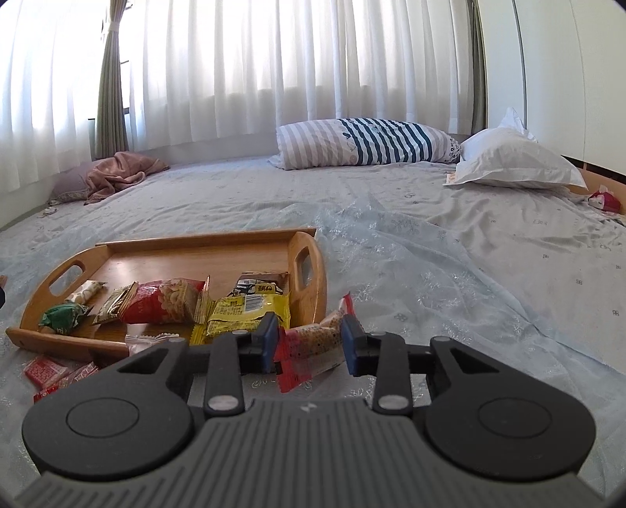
lens-to-point at <84, 97> distance (metres) = 1.125
depth to the red-ended snack bar at <313, 343> (metres) = 0.144
farther target (the point at <389, 345>, the point at <93, 109>) = point at <93, 109>
viewer distance to the point at <250, 272> (metres) = 0.341
camera range to the point at <432, 93> (metres) = 1.502
the point at <481, 163> camera range (metres) = 0.781
the red-ended snack bar at <313, 343> distance from the point at <164, 142> (metres) = 1.844
distance camera to the point at <164, 142> (metres) = 1.576
